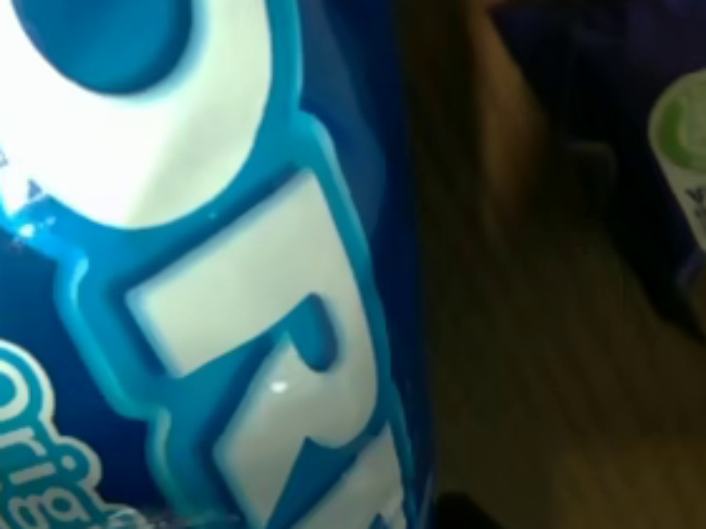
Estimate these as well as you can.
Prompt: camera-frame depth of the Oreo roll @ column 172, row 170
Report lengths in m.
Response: 0.058

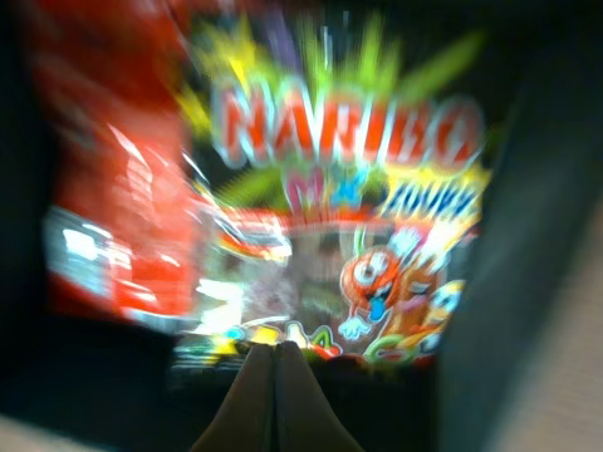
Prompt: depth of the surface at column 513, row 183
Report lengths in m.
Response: 0.148

